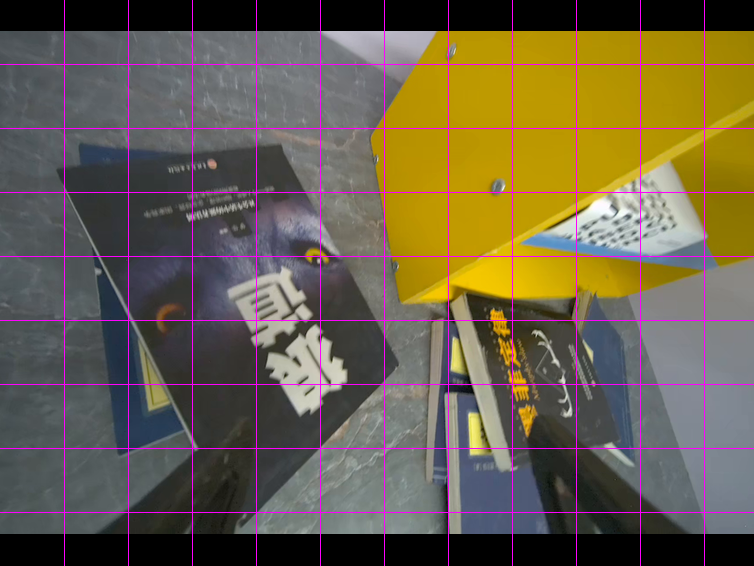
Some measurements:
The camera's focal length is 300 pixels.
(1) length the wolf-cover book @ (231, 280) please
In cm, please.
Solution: 21.1cm
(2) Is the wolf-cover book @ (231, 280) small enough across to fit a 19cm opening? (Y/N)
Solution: Y
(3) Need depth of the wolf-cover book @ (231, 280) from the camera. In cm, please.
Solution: 20.1cm
